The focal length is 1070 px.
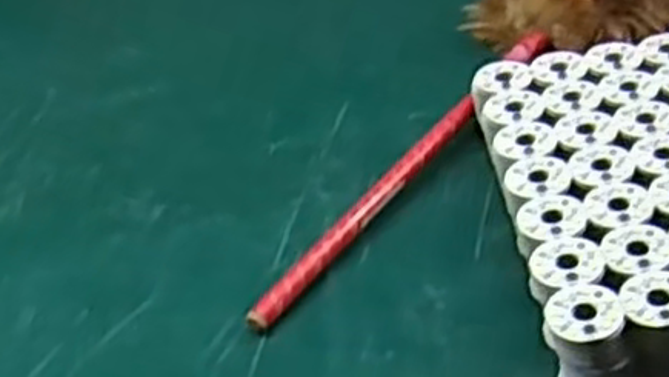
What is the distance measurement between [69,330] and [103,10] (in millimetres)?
326

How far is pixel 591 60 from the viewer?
569mm

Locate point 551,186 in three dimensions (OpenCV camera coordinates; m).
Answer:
(0.100, 0.000, 0.489)

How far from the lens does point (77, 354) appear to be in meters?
0.522

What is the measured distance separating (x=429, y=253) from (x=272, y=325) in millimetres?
84

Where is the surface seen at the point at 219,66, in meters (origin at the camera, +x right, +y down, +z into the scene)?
(-0.074, -0.079, 0.709)

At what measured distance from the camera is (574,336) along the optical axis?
41.5 cm

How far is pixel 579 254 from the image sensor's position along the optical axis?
1.477 feet

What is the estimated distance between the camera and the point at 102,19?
78.4 cm

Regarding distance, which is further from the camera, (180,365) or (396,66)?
(396,66)

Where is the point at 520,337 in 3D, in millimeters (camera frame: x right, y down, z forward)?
(82, 66, 471)

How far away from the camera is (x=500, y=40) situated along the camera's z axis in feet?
2.146

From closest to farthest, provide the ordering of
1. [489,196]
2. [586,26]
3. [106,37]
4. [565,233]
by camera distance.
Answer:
[565,233] < [489,196] < [586,26] < [106,37]

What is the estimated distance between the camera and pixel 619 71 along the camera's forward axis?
21.95 inches

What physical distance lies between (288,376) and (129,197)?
0.568 ft

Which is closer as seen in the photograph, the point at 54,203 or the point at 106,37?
the point at 54,203

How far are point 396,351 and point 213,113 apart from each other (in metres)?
0.240

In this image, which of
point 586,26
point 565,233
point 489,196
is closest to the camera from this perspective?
point 565,233

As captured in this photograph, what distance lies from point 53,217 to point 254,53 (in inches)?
6.99

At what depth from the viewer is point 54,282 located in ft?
1.867

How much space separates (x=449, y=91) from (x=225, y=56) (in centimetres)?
16.5

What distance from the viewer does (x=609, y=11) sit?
24.96 inches

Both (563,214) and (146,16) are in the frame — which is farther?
(146,16)
